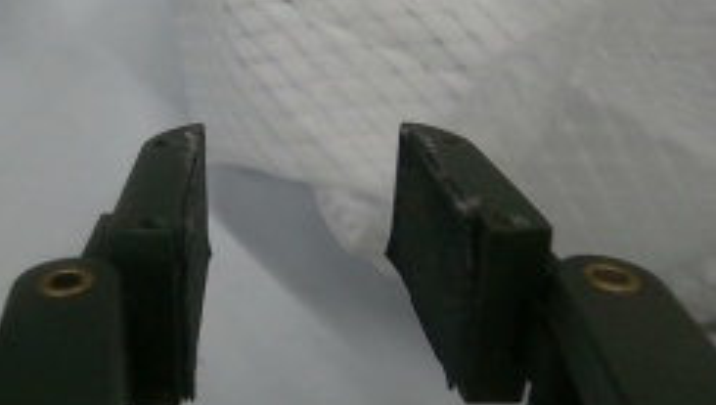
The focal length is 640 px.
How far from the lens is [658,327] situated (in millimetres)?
68

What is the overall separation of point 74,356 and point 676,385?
5.3 centimetres

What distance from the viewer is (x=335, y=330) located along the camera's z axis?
0.562ft

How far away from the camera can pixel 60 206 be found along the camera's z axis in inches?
7.48

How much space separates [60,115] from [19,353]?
0.170 meters

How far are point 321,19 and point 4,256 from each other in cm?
12.0

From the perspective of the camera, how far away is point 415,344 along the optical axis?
0.556 ft

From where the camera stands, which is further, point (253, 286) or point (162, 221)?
point (253, 286)

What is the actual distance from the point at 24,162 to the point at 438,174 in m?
0.163

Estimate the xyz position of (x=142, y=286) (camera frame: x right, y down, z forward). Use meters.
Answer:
(-0.025, 0.010, 0.072)

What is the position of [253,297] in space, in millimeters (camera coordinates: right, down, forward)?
(-29, 26, 176)

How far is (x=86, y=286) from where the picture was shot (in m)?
0.066

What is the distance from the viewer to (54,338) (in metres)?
0.058

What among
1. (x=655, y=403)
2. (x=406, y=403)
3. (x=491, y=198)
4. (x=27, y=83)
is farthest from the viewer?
(x=27, y=83)

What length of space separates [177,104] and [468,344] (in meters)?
0.152

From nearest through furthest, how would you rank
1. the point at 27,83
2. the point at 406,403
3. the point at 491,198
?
the point at 491,198, the point at 406,403, the point at 27,83

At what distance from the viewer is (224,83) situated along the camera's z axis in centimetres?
18.4

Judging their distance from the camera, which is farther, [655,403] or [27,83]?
[27,83]

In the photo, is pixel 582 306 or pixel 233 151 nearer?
pixel 582 306

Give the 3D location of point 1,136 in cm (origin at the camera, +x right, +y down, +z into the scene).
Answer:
(-12.2, -2.2, 20.2)

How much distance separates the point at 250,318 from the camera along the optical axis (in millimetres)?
174

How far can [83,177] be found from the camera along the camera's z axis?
0.194 metres

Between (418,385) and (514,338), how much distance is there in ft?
0.294
